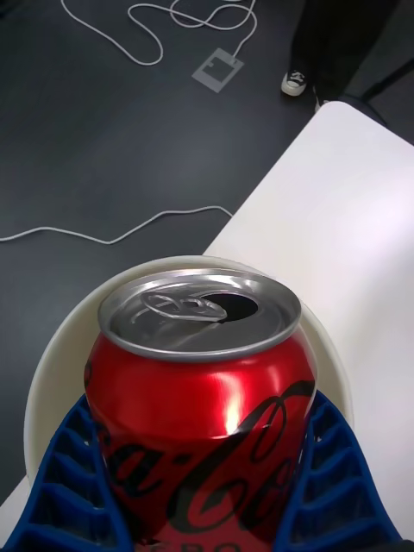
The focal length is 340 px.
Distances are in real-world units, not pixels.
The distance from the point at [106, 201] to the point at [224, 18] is 1.14m.
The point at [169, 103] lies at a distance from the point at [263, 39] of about 0.61m.
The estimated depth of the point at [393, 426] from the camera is 0.46m.
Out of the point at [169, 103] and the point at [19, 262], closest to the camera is the point at [19, 262].
